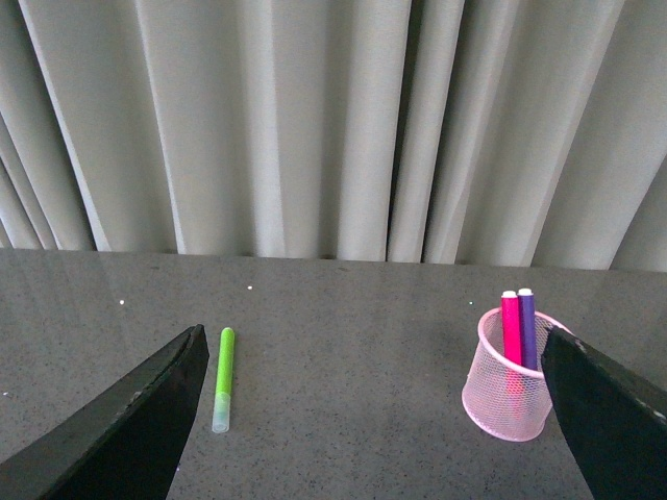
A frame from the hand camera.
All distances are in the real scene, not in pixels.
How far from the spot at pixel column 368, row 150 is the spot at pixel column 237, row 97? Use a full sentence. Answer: As the crow flies, the spot at pixel column 237, row 97 to the spot at pixel column 368, row 150 is 19.4 cm.
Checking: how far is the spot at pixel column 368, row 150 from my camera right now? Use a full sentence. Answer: Seen from the camera, the spot at pixel column 368, row 150 lies at a depth of 56.4 cm.
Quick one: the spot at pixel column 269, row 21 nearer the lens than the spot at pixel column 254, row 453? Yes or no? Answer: no
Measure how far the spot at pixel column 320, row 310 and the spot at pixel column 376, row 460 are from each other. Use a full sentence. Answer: Between the spot at pixel column 320, row 310 and the spot at pixel column 376, row 460, the distance is 22.1 cm.
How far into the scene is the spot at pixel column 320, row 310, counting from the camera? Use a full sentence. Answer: From the lens, the spot at pixel column 320, row 310 is about 55.4 cm away.
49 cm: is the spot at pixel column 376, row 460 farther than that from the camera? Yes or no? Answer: no
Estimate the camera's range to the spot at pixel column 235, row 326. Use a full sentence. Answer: The camera is separated from the spot at pixel column 235, row 326 by 51.8 cm.
